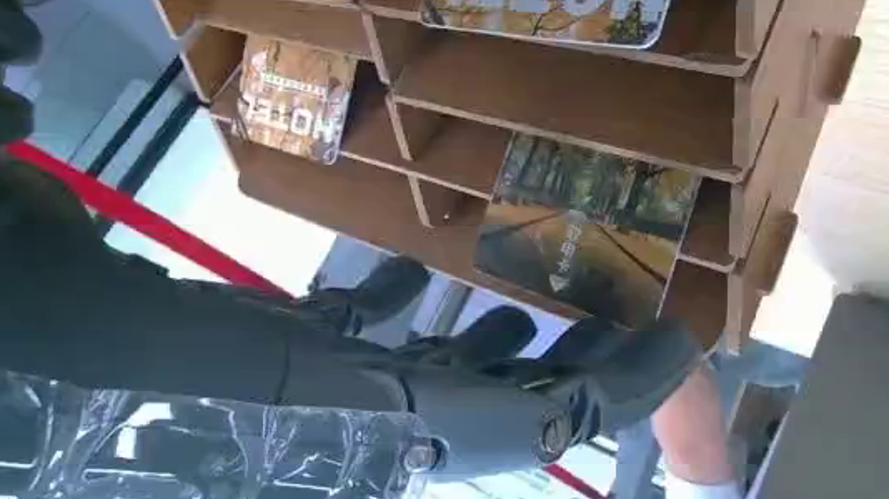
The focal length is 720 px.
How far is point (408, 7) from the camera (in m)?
0.17
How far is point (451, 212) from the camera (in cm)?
22.2
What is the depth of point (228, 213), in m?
3.17
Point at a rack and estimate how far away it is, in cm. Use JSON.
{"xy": [710, 103], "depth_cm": 15.5}
